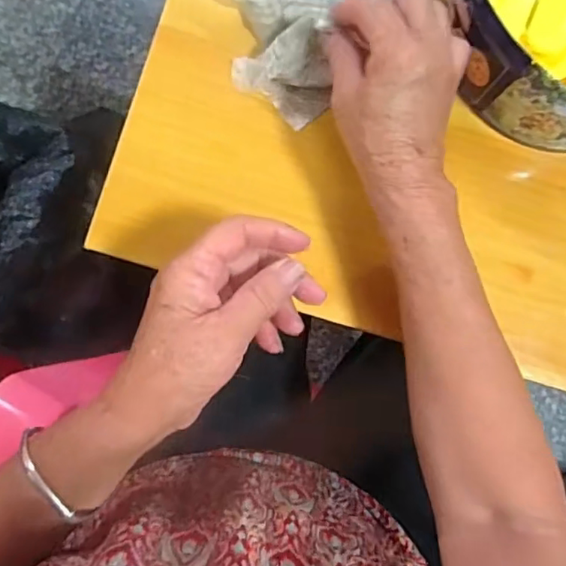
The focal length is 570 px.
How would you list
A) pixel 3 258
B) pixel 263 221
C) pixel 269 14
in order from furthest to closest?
pixel 3 258, pixel 269 14, pixel 263 221

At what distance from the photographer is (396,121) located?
32.2 centimetres

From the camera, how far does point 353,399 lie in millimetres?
572

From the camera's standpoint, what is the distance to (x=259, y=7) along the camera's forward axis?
0.399 metres

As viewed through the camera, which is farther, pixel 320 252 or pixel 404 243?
pixel 320 252

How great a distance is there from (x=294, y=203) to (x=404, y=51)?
0.425 ft

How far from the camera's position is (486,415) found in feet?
1.014

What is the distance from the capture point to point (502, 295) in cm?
41.2

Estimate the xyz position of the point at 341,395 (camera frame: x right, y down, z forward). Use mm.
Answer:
(61, 116, 574)

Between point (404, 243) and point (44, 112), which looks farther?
point (44, 112)

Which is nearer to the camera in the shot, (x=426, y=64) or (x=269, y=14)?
(x=426, y=64)

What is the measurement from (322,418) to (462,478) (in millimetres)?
272

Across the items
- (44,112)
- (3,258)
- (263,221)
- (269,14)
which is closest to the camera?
(263,221)

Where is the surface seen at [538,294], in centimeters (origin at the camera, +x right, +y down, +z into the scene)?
(18.8, 0.9, 41.1)

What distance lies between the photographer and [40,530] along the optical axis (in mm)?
291

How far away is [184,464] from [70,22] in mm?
808

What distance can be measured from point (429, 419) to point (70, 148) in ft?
1.479

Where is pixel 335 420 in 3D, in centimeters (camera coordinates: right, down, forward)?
(5.4, 14.2, 57.4)

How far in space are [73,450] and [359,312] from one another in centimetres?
20.5

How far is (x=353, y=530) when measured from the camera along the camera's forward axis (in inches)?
14.43

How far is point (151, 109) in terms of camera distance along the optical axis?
0.391 m

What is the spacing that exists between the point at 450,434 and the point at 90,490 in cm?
19.9

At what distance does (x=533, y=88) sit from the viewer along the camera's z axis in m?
0.358
